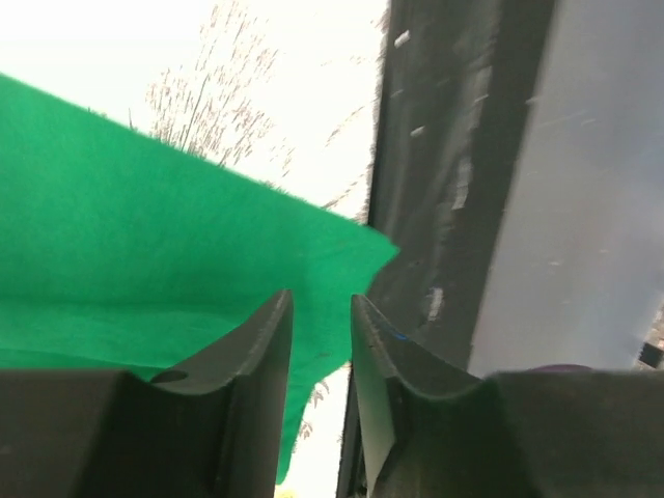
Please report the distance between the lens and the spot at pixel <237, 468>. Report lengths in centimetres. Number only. 6.5
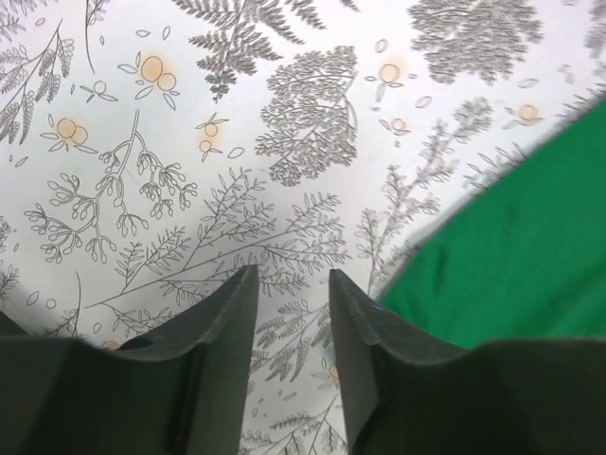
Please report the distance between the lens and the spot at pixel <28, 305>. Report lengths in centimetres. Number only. 21.9
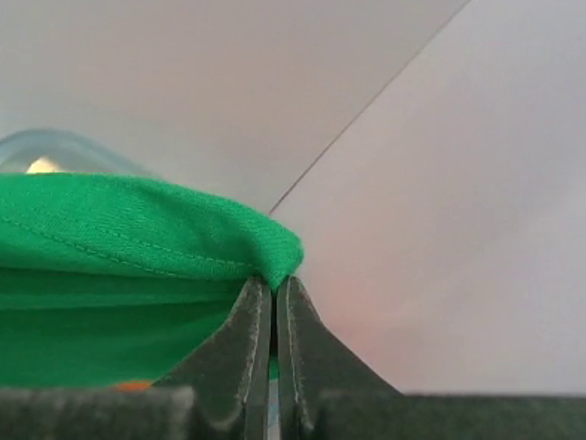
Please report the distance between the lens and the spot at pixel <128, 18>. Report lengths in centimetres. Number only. 53.3
